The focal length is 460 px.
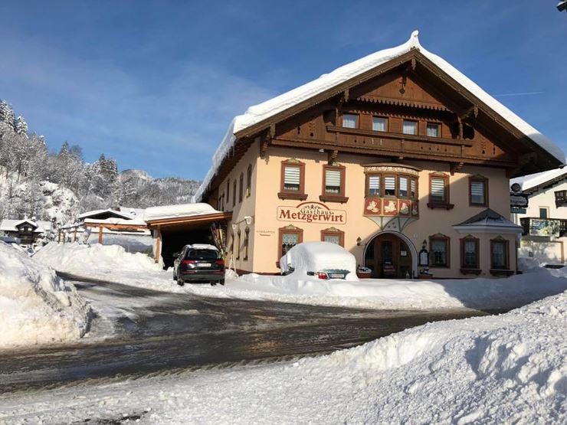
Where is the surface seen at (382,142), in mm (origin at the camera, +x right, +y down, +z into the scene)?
(5030, -3574, 23469)

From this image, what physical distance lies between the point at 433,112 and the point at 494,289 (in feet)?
34.0

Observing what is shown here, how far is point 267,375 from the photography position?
19.7 feet

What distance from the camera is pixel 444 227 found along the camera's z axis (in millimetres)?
24797

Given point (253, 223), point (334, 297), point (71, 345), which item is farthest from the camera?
point (253, 223)

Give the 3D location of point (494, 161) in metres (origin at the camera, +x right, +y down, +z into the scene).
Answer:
(11.39, -2.73, 24.98)

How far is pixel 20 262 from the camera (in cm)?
932

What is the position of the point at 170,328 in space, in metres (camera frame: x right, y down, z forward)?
(-2.43, 2.49, 9.97)

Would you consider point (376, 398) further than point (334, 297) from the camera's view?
No

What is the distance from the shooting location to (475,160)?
2475cm

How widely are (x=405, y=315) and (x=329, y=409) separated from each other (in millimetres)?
8743

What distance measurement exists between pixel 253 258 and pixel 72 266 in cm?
1269

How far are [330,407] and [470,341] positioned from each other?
167 centimetres

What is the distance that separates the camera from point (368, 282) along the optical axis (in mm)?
18375

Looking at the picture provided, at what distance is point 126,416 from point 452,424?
3.13 metres

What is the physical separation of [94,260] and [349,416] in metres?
27.5

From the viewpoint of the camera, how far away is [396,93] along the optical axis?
24000 millimetres

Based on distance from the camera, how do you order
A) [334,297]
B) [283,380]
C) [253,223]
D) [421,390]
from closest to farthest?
[421,390] → [283,380] → [334,297] → [253,223]

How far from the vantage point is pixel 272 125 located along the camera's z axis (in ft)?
69.2

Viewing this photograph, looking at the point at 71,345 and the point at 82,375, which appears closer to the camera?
the point at 82,375

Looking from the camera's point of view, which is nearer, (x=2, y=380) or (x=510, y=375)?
(x=510, y=375)

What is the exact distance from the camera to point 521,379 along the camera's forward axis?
150 inches

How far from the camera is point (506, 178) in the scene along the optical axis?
85.9 ft
